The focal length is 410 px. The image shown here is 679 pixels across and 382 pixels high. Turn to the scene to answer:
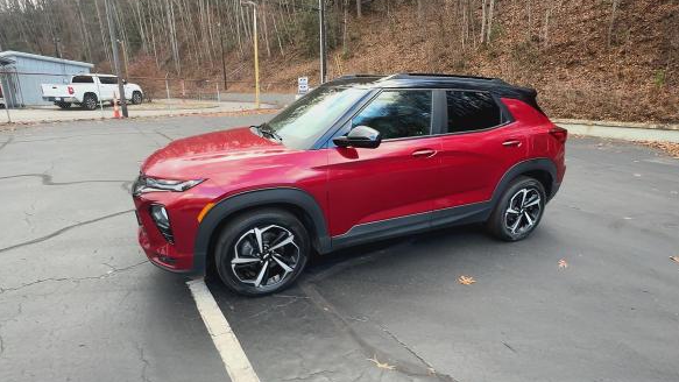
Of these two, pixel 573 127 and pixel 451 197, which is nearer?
pixel 451 197

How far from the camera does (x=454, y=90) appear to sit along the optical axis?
388cm

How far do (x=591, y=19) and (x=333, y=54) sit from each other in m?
22.2

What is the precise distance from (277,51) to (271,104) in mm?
13353

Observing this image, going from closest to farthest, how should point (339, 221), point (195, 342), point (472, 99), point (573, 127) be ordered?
point (195, 342)
point (339, 221)
point (472, 99)
point (573, 127)

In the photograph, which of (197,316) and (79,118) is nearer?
(197,316)

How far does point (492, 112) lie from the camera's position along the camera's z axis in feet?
13.3

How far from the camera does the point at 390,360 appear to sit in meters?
2.53

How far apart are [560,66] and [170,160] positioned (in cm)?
1696

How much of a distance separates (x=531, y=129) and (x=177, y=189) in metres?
3.42

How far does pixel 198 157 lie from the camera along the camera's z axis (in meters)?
3.06

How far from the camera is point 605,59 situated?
1498 cm

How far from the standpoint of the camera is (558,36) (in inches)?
685

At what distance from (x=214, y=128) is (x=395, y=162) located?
11.9m

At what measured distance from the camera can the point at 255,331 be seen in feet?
9.12

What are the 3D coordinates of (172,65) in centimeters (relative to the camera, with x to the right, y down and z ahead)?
(-2317, -1738, 5712)

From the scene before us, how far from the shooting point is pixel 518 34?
63.6ft

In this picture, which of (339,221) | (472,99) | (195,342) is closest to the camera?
(195,342)

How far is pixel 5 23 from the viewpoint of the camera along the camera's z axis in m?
66.2

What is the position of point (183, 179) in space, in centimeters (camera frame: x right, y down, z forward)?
(-108, -8, 284)

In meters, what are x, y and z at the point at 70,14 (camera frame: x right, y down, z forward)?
(-43.10, -28.23, 65.64)

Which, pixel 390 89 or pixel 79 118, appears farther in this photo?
pixel 79 118

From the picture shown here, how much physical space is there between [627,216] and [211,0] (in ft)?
182
